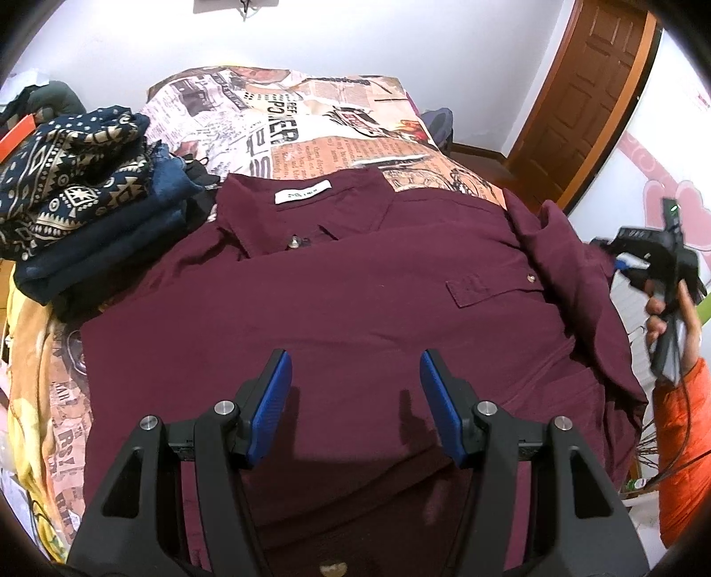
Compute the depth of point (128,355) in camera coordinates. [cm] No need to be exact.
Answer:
approximately 17 cm
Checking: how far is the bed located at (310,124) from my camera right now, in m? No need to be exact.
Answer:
approximately 0.34 m
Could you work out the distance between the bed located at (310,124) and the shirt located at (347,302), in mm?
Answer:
approximately 294 mm
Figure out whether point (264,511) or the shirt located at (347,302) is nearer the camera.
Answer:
point (264,511)
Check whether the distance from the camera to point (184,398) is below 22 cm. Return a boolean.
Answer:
true
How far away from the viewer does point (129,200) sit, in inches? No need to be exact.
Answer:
approximately 7 in
